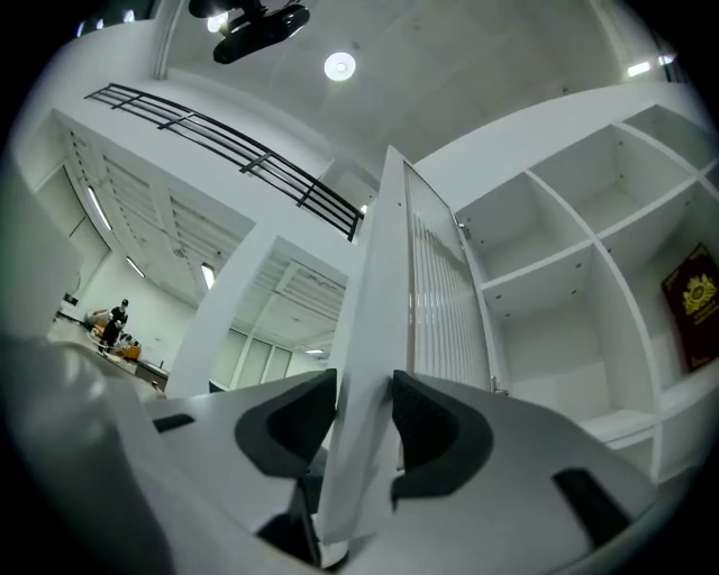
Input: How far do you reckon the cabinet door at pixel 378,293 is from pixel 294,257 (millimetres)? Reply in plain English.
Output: The cabinet door at pixel 378,293 and pixel 294,257 sit about 1629 mm from each other.
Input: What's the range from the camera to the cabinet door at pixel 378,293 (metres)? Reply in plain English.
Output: From the lens, the cabinet door at pixel 378,293 is about 0.129 m away.
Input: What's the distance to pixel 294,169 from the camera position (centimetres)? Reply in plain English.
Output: Pixel 294,169 is at a depth of 206.9 cm.
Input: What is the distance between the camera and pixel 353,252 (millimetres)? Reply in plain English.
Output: Pixel 353,252 lies at roughly 1870 mm from the camera.
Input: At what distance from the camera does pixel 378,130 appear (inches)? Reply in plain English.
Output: The camera is separated from pixel 378,130 by 123.9 in.
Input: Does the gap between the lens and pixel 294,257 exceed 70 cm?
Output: yep
